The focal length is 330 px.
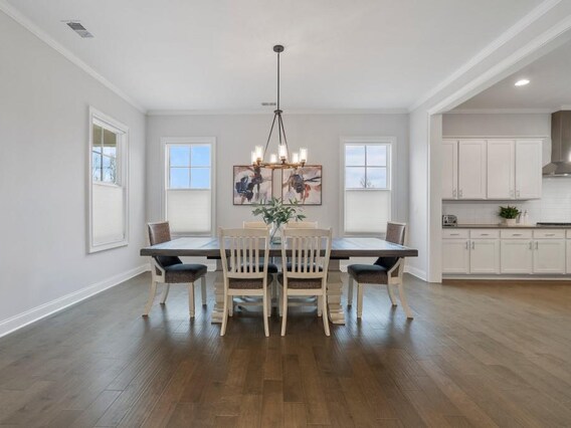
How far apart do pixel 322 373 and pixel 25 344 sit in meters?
2.40

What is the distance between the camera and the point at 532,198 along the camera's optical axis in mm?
5497

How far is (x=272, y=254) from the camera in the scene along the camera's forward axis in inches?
118

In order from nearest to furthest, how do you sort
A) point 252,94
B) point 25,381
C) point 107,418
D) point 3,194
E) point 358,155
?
point 107,418
point 25,381
point 3,194
point 252,94
point 358,155

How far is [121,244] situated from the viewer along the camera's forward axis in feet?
16.0

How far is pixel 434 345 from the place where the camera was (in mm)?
2736

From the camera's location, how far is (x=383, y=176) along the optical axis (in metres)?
6.04

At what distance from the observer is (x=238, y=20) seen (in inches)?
121

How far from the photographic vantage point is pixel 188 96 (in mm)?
5151

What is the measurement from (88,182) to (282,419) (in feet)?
12.2

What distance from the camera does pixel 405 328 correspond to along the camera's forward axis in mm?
3123

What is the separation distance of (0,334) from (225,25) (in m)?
3.43

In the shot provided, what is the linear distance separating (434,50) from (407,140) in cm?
233

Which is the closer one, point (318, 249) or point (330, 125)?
point (318, 249)

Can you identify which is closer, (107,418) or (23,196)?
(107,418)

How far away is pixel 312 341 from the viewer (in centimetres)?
278

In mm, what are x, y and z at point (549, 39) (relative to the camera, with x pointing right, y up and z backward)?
(2261, 1498, -2893)

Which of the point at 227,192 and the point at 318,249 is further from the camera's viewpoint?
the point at 227,192

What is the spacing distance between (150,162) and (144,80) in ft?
5.65

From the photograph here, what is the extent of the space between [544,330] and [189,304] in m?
3.42

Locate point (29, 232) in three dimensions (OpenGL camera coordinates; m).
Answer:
(-2.48, -0.18, -3.07)

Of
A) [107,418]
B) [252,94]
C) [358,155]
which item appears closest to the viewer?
[107,418]

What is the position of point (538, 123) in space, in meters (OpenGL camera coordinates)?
(4.31, 1.55, -5.74)
